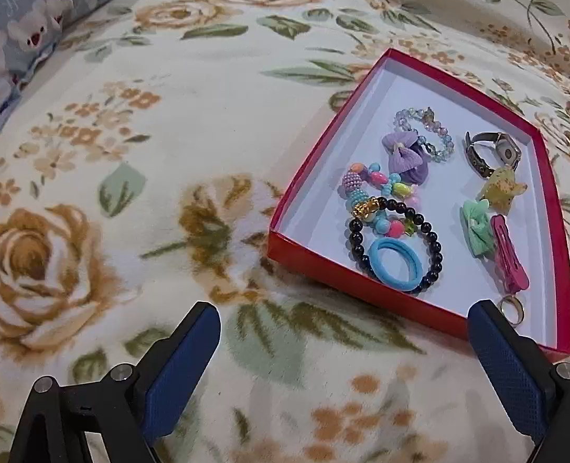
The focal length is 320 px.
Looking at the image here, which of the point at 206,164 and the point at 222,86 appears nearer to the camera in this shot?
the point at 206,164

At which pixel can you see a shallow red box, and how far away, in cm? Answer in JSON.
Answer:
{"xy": [560, 255], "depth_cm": 18.9}

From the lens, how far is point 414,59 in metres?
0.308

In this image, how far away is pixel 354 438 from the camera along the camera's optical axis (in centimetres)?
12.3

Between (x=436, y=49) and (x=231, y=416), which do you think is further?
(x=436, y=49)

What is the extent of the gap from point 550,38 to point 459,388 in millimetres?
662

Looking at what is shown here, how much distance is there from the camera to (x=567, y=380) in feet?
0.169

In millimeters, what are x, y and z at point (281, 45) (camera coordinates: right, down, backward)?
(-13, -228, -355)

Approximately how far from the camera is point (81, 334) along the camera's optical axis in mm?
177

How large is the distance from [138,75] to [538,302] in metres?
0.437

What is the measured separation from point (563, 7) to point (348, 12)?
454mm

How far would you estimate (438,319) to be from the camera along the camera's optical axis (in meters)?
0.155

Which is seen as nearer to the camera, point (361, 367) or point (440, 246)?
point (361, 367)

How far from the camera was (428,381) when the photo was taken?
14.3 cm

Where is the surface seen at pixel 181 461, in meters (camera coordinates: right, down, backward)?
(-0.055, 0.108, -0.120)

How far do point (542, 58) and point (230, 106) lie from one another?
61.5 cm

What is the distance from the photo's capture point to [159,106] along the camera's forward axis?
10.82 inches

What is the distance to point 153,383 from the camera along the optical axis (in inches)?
2.88
